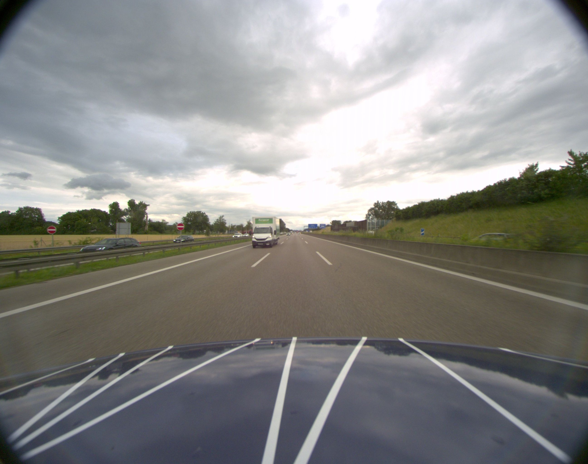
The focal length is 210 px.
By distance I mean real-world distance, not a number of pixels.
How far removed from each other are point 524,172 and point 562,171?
7.38m

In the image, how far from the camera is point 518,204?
38867 mm

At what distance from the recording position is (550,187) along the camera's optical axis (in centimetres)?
3429

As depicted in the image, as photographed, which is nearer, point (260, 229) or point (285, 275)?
point (285, 275)

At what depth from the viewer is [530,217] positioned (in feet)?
106

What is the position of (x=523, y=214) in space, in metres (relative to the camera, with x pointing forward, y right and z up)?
(34.29, 37.83, 3.26)

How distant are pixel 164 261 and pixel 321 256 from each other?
9.90 m

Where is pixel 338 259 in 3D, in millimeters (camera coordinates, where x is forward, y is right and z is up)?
(12045, 2529, -1438)

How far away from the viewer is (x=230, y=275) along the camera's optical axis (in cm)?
826

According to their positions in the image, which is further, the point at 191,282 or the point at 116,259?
the point at 116,259

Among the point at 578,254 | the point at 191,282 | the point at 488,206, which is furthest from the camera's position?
the point at 488,206

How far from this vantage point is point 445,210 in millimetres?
57491

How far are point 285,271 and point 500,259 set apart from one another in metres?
6.94

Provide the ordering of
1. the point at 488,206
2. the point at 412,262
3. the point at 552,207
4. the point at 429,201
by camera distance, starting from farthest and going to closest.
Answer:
1. the point at 429,201
2. the point at 488,206
3. the point at 552,207
4. the point at 412,262

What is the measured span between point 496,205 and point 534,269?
2091 inches

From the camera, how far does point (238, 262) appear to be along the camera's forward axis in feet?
39.2

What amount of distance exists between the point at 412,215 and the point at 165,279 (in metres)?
80.4

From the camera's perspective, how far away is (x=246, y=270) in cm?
913

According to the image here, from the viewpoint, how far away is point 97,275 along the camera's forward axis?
8.73 metres

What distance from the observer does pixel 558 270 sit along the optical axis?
4.62 metres

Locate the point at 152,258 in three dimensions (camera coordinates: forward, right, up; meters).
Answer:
(13.75, -9.48, -1.59)

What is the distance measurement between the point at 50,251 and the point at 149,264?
2017 cm

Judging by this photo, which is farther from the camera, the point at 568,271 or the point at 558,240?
the point at 558,240
